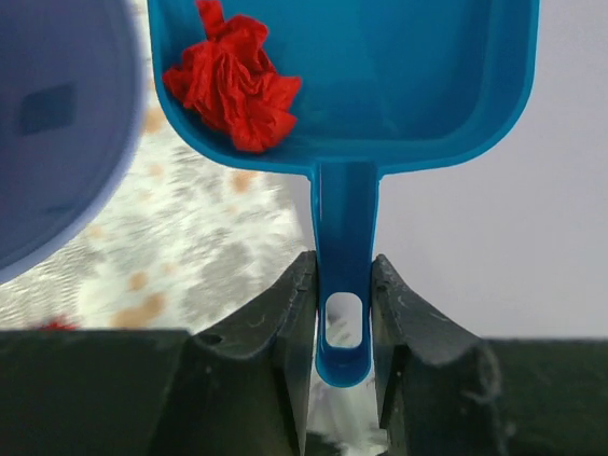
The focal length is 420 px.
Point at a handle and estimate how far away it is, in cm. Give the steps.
Location: (346, 185)
Edges: (345, 162), (345, 386)
Span in the image = 386 - 162 = 224 px
True span ≈ 7.8 cm
Distance from the camera = focal length × true span / span in the image = 420 × 7.8 / 224 = 14.6 cm
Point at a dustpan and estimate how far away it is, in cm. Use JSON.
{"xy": [408, 35], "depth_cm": 15.2}
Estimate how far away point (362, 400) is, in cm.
91.7
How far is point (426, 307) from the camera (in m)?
0.09
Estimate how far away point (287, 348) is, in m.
0.07
